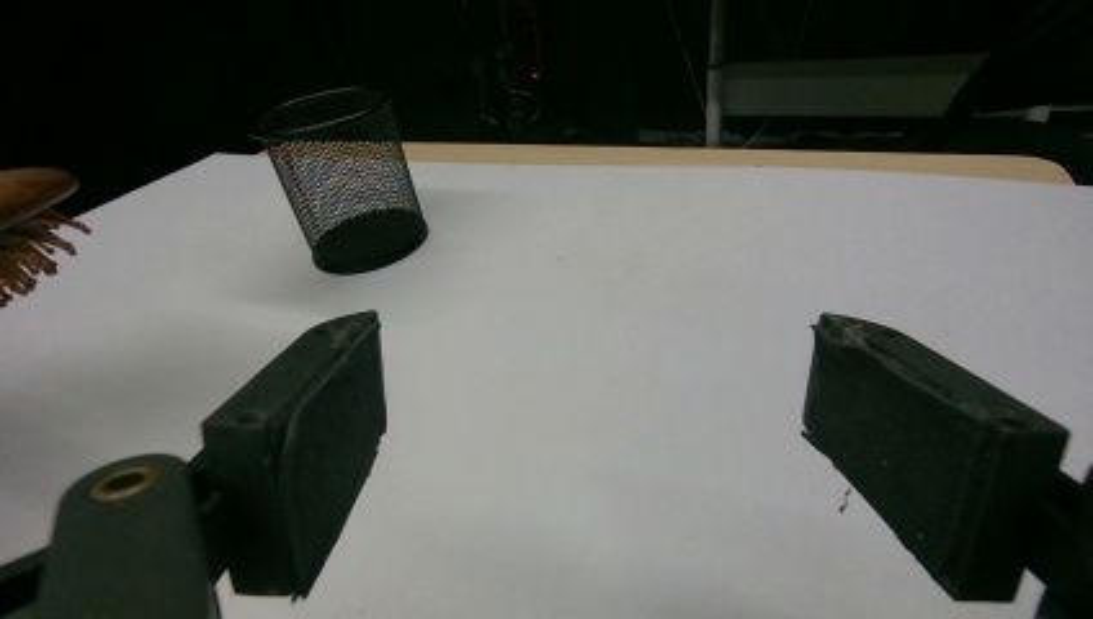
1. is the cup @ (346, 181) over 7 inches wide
no
